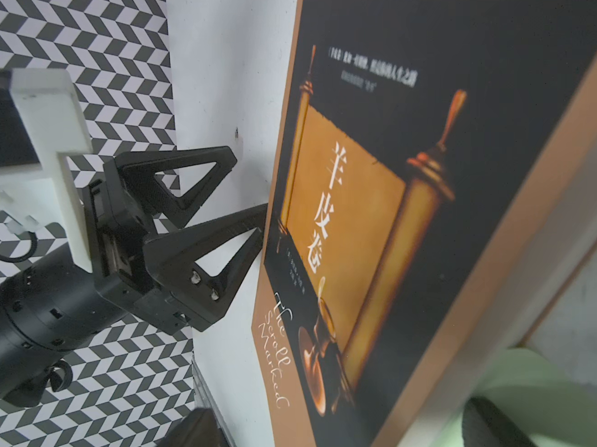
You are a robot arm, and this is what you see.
(1) What lateral offset separates the pale sheet near (530,381) from the gripper's fingertips (cm)? Reply in plain English.
Solution: Roughly 5.8cm to the right for the pale sheet near (530,381).
(2) Vertically, in the gripper's view, how far is the pale sheet near (530,381) from the jaws' center line (cm)? Reply in plain English.
Solution: A correction of 2.1cm up.
